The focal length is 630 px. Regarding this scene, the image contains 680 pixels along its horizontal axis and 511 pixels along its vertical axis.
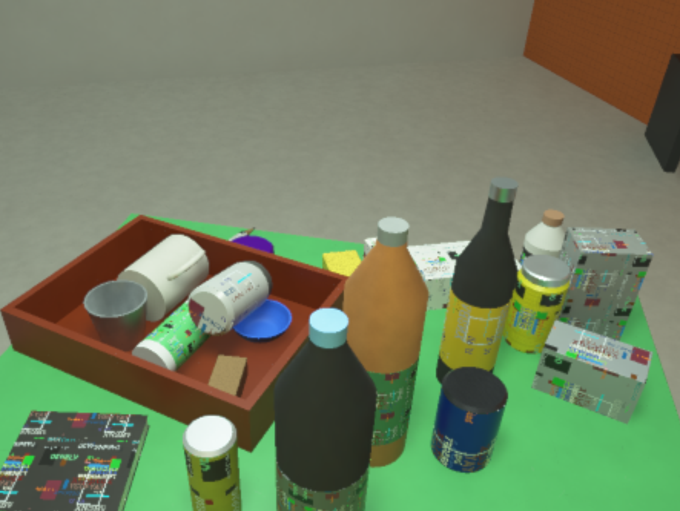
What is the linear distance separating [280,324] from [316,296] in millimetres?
76

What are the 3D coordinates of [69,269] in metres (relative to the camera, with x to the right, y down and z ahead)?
(-0.408, 0.021, 0.941)

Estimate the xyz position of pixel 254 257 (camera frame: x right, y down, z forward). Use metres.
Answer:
(-0.136, 0.003, 1.001)

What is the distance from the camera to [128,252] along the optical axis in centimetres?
105.9

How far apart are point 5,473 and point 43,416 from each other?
0.087 meters

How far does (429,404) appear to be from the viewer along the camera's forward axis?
33.33 inches

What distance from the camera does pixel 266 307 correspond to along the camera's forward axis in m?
0.968

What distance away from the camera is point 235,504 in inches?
25.93

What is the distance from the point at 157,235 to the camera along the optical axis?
1073mm

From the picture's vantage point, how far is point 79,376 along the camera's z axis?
2.787 feet

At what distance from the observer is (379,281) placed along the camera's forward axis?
24.65 inches

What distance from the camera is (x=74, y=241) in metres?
2.532

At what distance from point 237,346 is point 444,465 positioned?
1.118 feet

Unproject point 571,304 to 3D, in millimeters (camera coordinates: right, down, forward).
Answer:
(334, 72, 931)

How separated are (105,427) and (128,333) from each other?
6.07 inches

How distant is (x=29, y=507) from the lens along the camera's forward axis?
2.173 feet
